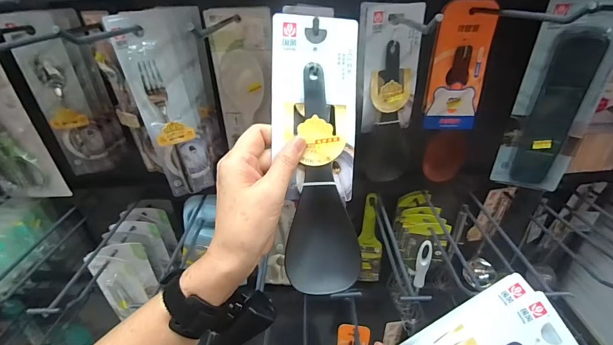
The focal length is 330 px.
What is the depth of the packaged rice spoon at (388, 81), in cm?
46.6
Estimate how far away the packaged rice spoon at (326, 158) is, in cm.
29.2
